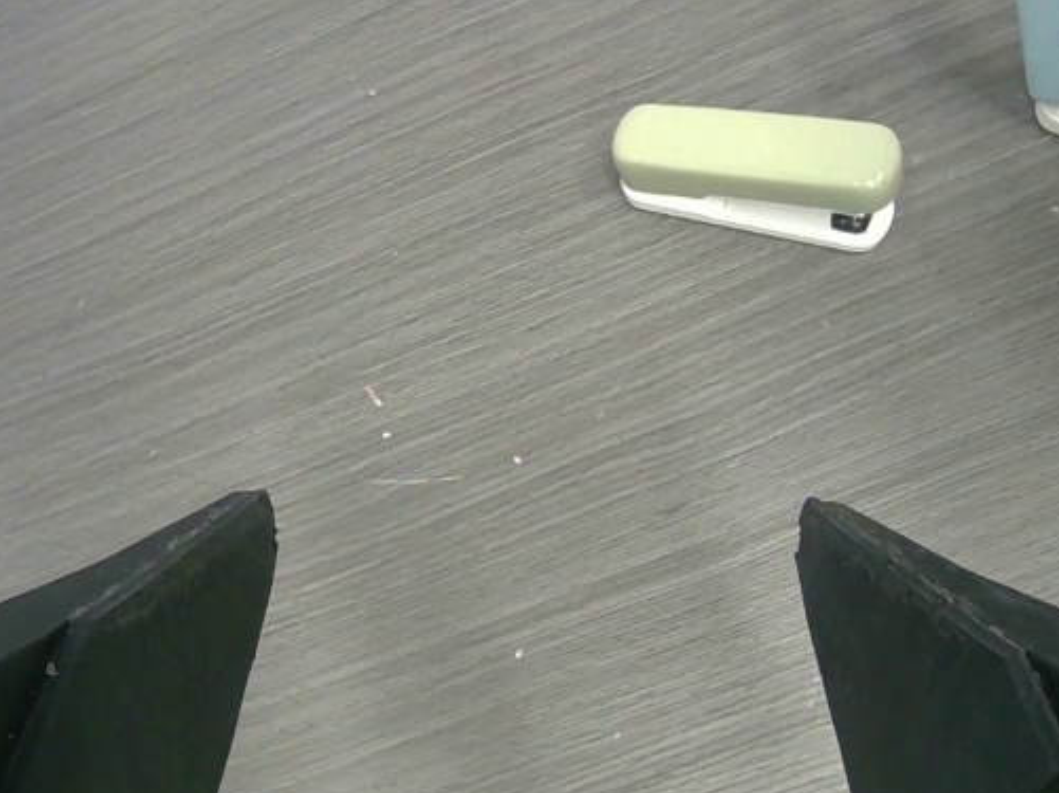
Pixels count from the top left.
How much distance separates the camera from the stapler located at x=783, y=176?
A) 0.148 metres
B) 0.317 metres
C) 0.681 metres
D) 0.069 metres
B
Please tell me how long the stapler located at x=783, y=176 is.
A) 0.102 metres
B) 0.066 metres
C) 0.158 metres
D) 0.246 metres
A
